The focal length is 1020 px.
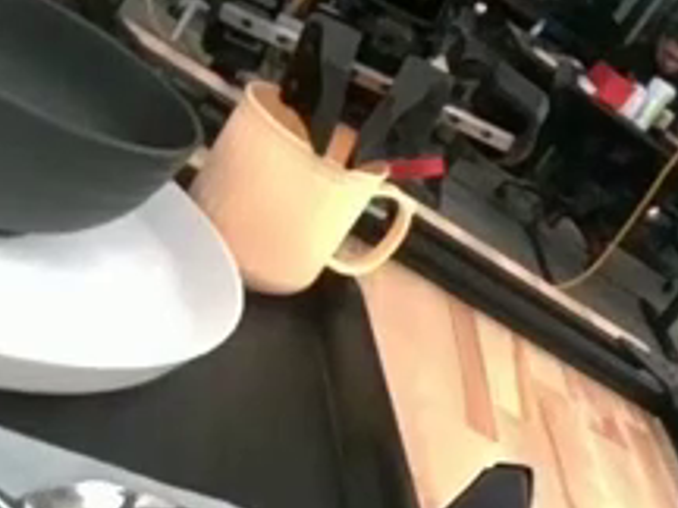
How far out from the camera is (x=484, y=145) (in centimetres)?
57.3

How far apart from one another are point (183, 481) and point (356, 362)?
0.519 feet

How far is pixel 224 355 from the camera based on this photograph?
49.3 centimetres

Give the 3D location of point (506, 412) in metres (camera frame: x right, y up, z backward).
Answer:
(0.107, -0.100, -0.633)

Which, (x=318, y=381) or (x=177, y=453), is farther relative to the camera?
(x=318, y=381)

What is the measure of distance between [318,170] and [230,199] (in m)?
0.048

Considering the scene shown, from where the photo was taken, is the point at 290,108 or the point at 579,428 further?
the point at 579,428

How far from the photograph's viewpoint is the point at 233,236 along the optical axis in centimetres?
54.1

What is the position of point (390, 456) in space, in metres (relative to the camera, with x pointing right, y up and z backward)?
(0.024, -0.090, -0.454)

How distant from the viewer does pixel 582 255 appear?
468.5cm

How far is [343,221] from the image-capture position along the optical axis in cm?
55.2

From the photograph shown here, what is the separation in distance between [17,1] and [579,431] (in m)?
0.417

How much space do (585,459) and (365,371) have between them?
0.197 meters

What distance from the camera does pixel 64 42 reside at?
1.669 ft

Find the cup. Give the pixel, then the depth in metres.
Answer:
(280, 189), 0.530 metres

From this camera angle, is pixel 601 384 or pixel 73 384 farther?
pixel 601 384

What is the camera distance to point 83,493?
332 millimetres

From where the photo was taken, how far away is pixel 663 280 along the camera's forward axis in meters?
4.946
